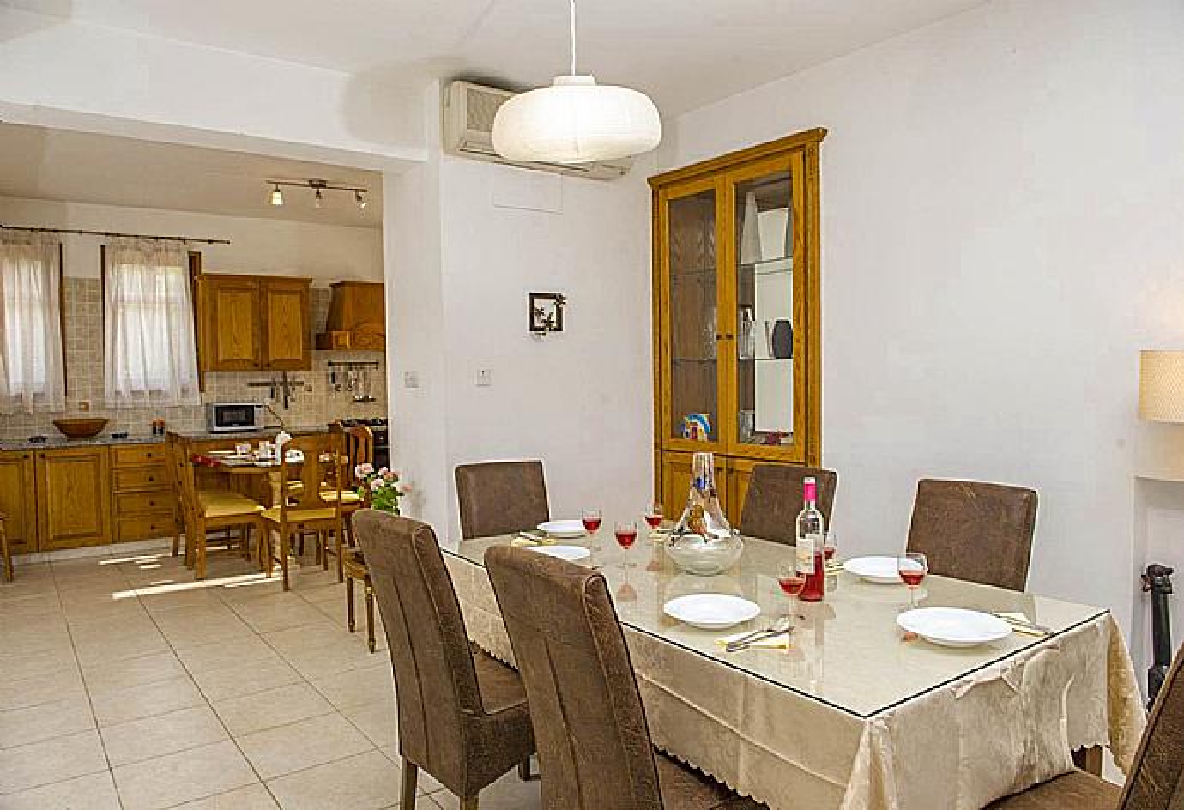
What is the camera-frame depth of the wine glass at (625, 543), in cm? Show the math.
Edge pixels: (622, 524), (626, 569)
Physical size across the line of sight ≈ 13.7 cm
Size in the image = √((626 - 622)² + (569 - 524)²) = 45 px
Focal length ≈ 870 px
Depth = focal length × physical size / size in the image = 870 × 13.7 / 45 = 264.9 cm
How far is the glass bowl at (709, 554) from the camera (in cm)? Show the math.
Edge pixels: (667, 553), (742, 554)
Physical size across the line of sight ≈ 21.6 cm
Size in the image = √((742 - 667)² + (554 - 553)²) = 75 px
Depth = focal length × physical size / size in the image = 870 × 21.6 / 75 = 250.6 cm
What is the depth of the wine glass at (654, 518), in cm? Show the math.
Edge pixels: (651, 503), (656, 535)
Physical size across the line of sight ≈ 10.6 cm
Size in the image = √((656 - 651)² + (535 - 503)²) = 32 px
Depth = focal length × physical size / size in the image = 870 × 10.6 / 32 = 288.2 cm
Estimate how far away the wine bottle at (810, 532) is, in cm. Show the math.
Edge pixels: (811, 476), (810, 603)
Physical size across the line of sight ≈ 32.2 cm
Size in the image = √((811 - 810)² + (603 - 476)²) = 127 px
Depth = focal length × physical size / size in the image = 870 × 32.2 / 127 = 220.6 cm
